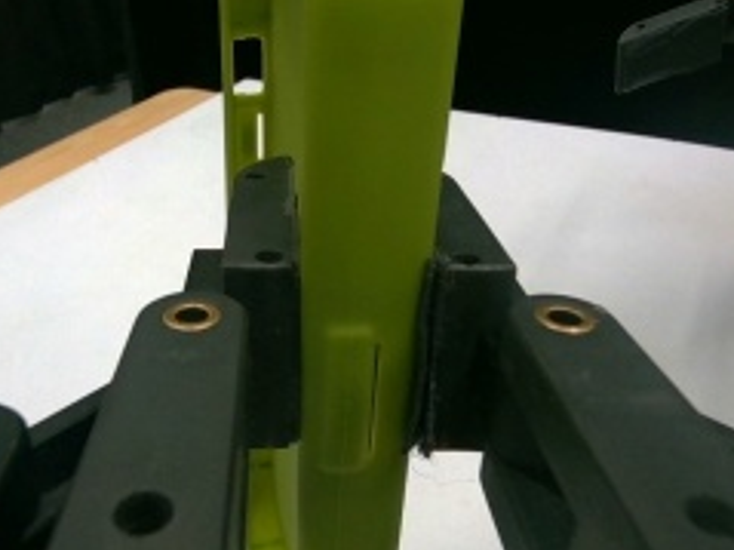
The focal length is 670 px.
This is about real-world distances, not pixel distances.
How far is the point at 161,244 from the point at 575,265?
23.9 cm

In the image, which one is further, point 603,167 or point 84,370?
point 603,167

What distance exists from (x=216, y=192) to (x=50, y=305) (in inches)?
5.63

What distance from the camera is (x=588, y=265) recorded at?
37.8 centimetres

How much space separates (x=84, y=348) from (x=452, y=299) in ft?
0.909

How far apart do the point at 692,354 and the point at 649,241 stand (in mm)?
98

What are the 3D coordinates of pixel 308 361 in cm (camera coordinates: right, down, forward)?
(-0.8, 1.1, 8.8)

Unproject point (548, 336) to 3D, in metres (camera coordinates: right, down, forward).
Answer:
(0.020, 0.007, 0.079)

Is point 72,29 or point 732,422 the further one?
point 72,29

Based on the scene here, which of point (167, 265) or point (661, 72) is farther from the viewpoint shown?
point (167, 265)

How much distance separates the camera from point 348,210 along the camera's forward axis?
79mm

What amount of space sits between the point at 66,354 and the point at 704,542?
312 millimetres

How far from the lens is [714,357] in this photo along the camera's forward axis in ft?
1.042

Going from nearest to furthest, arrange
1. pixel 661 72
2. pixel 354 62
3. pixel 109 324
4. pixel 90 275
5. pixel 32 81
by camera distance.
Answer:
pixel 354 62 → pixel 661 72 → pixel 109 324 → pixel 90 275 → pixel 32 81

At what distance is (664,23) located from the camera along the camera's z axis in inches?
9.96

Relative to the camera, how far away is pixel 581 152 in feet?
1.638

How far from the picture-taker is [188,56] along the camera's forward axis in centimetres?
145.3

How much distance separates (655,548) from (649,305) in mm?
319

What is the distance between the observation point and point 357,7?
0.068 metres

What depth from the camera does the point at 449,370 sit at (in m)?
0.089

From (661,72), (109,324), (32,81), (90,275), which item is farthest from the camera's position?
(32,81)

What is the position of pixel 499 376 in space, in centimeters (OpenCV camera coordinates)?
(1.6, 1.2, 8.6)

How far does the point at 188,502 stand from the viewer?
53 mm
